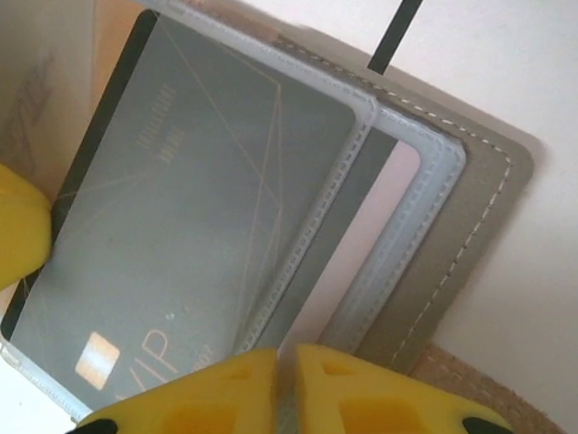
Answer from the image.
How far back from the lens is pixel (323, 262), in inches? A rough figure will do. Answer: Around 4 in
Give me the depth of pixel (508, 213). I need it in inches. A rough figure will do. Answer: Around 4 in
please estimate depth for pixel (289, 202)
I need it in inches. A rough figure will do. Answer: Around 4 in
Could you tell me how far apart pixel (289, 202) and pixel (550, 339) really are, in inches? A rough figure will do. Answer: Around 2 in
Straight-line distance, pixel (158, 42) to pixel (284, 427), in inches? A rough figure will do. Answer: Around 3 in
what is distance of pixel (558, 295) to the camera
I need it in inches. A rough figure will do. Answer: Around 3 in
Estimate how far from the lens pixel (158, 42) is. I need it in inches. A rough figure will do. Answer: Around 4 in
depth of pixel (550, 339)
I need it in inches. A rough figure will do. Answer: Around 3 in
